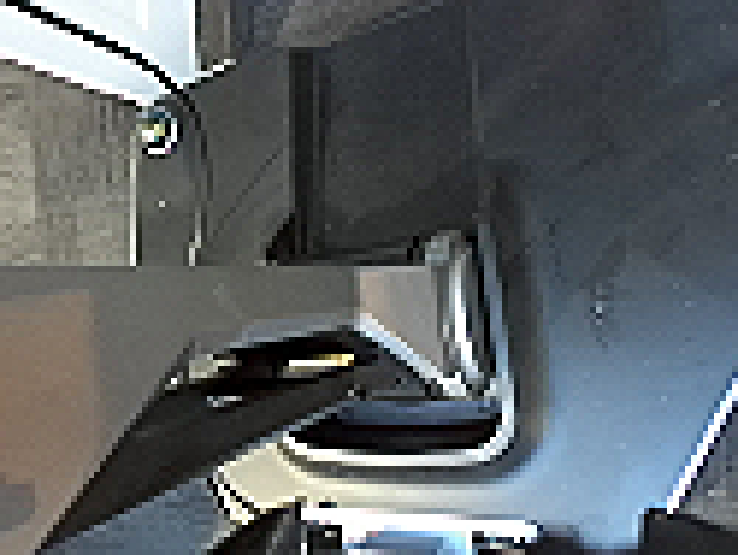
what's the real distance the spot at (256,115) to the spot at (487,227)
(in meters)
0.298 meters.

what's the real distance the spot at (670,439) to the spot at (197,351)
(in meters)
0.329 meters.

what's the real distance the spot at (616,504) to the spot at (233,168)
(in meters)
0.467 meters.

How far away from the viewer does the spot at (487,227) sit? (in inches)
14.9 inches.

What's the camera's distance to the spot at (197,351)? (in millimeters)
169 millimeters.

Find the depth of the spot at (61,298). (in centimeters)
13.1 centimeters.

